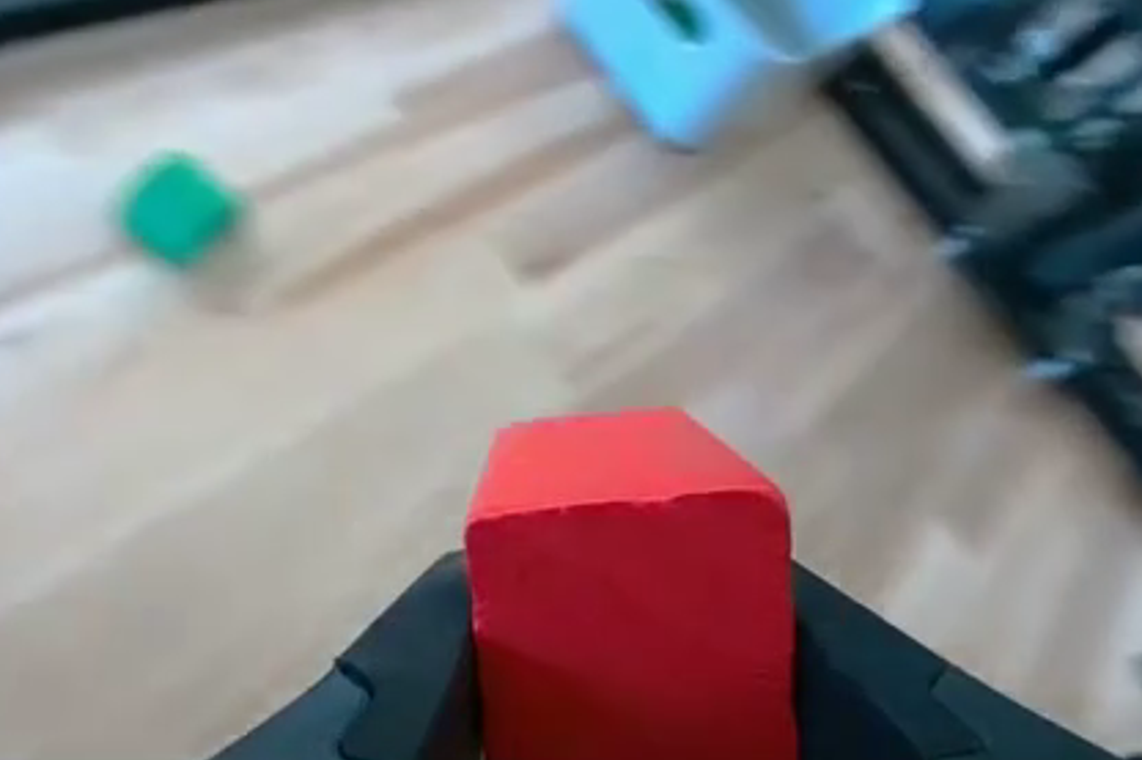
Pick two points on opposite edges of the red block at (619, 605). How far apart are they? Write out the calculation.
Real size ≈ 2.9 cm
Endpoints: (471, 615), (792, 594)
Apparent size = sqrt((792 - 471)^2 + (615 - 594)^2) = 322 px
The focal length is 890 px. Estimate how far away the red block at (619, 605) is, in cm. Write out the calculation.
Distance from the camera = focal length * real size / apparent size = 890 * 2.9 / 322 = 8.0 cm
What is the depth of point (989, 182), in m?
0.647
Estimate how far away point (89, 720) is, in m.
0.259
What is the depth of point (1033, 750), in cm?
6.3
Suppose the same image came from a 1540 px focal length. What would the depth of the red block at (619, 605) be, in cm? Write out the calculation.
Distance from the camera = focal length * real size / apparent size = 1540 * 2.9 / 322 = 13.9 cm
